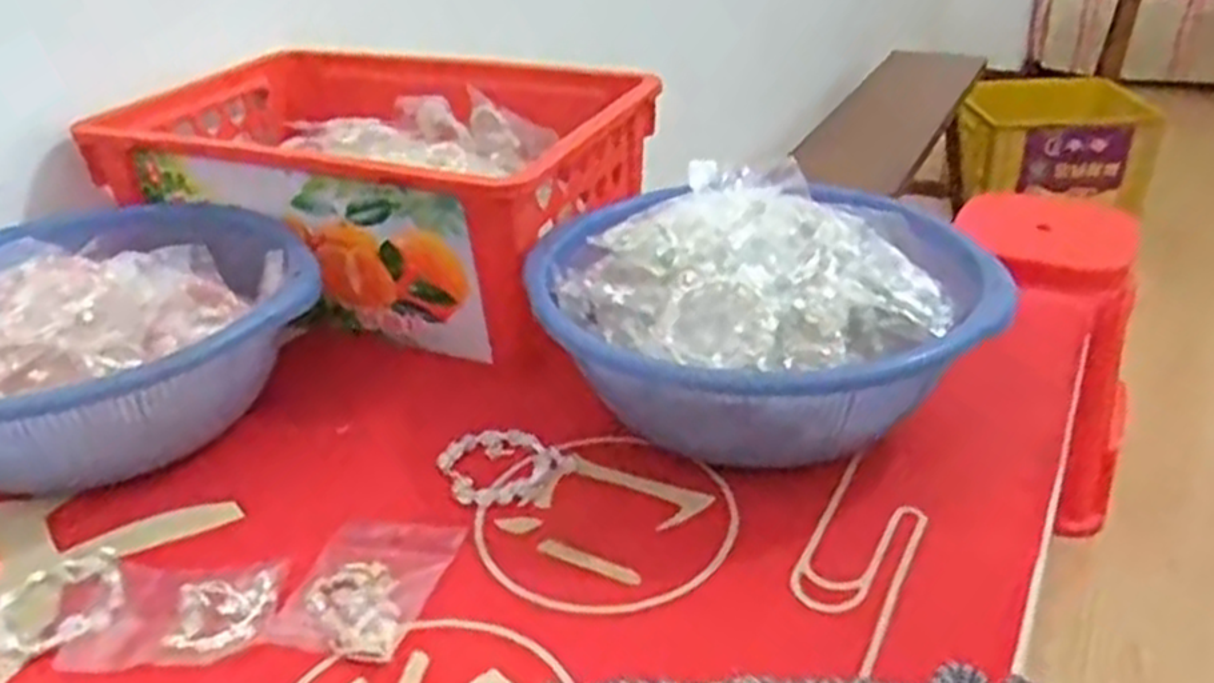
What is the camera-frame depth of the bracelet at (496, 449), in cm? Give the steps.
Opposite edges: (436, 465), (573, 468)
Real size parallel to the image plane ≈ 8.0 cm
Size in pixels = √((573 − 436)² + (468 − 465)²) = 137 px
Focal length ≈ 1000 px
Depth = focal length × real size ÷ size in pixels = 1000 × 8.0 ÷ 137 = 58.4 cm
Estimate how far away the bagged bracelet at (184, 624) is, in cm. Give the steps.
Opposite edges: (54, 666), (287, 564)
Real size parallel to the image plane ≈ 12.3 cm
Size in pixels = √((287 − 54)² + (666 − 564)²) = 254 px
Depth = focal length × real size ÷ size in pixels = 1000 × 12.3 ÷ 254 = 48.4 cm
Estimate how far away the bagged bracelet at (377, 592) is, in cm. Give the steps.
Opposite edges: (265, 640), (465, 529)
Real size parallel to the image plane ≈ 11.5 cm
Size in pixels = √((465 − 265)² + (640 − 529)²) = 229 px
Depth = focal length × real size ÷ size in pixels = 1000 × 11.5 ÷ 229 = 50.2 cm
